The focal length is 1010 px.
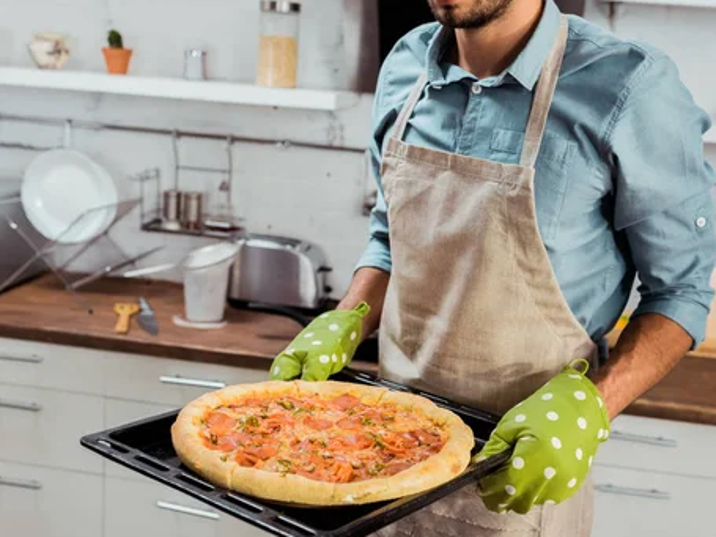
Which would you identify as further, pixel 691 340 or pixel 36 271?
pixel 36 271

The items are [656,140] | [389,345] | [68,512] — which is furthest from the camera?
[68,512]

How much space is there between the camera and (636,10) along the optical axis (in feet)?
8.66

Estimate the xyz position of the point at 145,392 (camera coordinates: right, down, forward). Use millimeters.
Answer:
(-511, 299, 2445)

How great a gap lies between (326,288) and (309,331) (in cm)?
129

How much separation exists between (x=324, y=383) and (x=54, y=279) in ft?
5.47

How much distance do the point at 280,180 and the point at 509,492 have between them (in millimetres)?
1808

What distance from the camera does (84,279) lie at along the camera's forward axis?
2915 mm

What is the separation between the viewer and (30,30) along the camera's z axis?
2989 mm

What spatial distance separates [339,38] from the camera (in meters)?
2.80

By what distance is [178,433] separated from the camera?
1.30 metres

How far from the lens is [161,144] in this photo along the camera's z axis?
2.98 metres

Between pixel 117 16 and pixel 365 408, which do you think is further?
pixel 117 16

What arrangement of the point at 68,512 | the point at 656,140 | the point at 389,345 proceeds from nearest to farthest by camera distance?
the point at 656,140 → the point at 389,345 → the point at 68,512

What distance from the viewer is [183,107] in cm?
295

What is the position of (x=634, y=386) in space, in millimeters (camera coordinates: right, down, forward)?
(398, 169, 1441)

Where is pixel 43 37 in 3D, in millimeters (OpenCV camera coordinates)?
(-868, -638, 2818)

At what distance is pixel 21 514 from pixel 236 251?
862 millimetres

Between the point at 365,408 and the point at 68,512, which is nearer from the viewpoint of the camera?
the point at 365,408

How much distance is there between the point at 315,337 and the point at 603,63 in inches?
23.6

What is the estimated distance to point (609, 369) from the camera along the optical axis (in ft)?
4.76

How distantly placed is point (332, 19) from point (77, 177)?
0.84 meters

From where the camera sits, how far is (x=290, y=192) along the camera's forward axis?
292 cm
